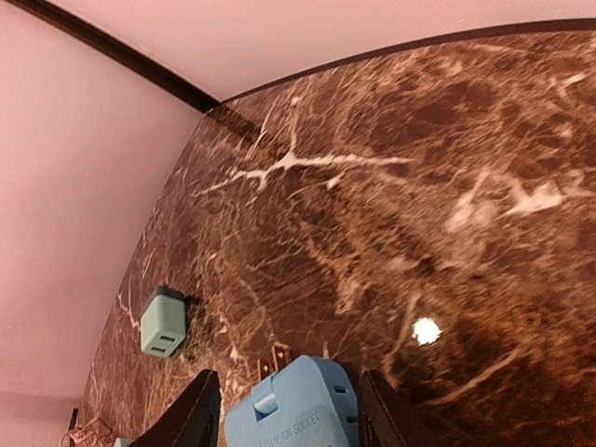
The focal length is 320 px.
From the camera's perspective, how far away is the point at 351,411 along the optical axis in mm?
96

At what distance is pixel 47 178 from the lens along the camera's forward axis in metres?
0.443

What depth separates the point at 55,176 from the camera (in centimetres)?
45.1

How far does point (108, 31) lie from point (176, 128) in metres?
0.223

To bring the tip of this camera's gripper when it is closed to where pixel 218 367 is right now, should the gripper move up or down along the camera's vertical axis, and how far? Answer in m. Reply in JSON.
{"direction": "down", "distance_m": 0.035}

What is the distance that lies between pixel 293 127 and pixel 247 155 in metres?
0.063

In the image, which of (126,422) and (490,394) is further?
(126,422)

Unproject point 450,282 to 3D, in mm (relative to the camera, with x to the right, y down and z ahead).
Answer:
(55, 20, 98)

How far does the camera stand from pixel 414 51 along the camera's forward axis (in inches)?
6.29

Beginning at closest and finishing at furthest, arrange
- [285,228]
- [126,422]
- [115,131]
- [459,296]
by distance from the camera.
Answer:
1. [459,296]
2. [285,228]
3. [126,422]
4. [115,131]

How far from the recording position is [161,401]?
0.713 feet

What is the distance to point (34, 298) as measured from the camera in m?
0.458

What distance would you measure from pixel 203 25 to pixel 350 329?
13.43 inches

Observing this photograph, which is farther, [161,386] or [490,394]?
[161,386]

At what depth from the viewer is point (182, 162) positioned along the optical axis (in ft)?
1.548

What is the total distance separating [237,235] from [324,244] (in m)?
0.092

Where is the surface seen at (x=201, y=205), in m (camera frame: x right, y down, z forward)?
(-0.089, -0.019, 0.317)

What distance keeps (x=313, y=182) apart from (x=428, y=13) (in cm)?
13.4

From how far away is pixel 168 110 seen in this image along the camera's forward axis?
0.531 metres

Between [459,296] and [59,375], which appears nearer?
[459,296]

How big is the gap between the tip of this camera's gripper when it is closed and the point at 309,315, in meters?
0.050

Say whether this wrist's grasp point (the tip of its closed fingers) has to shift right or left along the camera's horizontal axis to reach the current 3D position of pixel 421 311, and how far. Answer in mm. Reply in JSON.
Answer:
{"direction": "right", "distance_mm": 45}

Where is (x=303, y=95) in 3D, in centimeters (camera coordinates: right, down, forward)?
(1.1, -10.5, 24.5)

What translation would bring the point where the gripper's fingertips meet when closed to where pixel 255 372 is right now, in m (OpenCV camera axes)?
(-0.018, 0.024, 0.058)

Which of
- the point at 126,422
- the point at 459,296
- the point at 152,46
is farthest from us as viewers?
the point at 152,46

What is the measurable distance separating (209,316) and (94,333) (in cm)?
48.1

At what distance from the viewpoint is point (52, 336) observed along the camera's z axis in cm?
48.5
